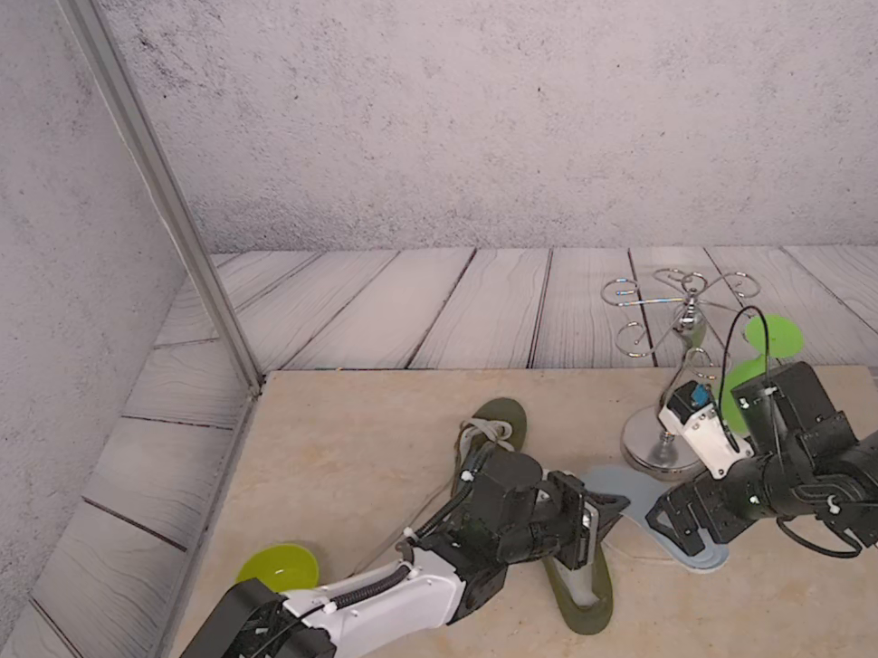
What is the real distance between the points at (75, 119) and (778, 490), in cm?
88.9
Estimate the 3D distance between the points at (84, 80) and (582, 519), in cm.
80.0
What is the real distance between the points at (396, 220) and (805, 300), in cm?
68.6
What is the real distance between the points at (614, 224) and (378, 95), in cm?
38.2
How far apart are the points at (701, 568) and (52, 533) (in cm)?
71.4
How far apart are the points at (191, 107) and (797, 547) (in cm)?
92.5
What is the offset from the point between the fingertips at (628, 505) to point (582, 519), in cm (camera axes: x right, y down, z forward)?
-6.1, 0.7, -7.9
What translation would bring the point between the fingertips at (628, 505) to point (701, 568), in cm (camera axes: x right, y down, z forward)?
6.1, 5.3, -11.7
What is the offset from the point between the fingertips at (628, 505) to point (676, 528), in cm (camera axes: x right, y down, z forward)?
2.0, -0.1, -19.2
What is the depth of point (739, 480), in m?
0.620
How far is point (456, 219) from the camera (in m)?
1.045
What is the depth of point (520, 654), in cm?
90.9
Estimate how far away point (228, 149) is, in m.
0.952
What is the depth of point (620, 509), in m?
0.804
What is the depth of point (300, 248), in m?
1.078
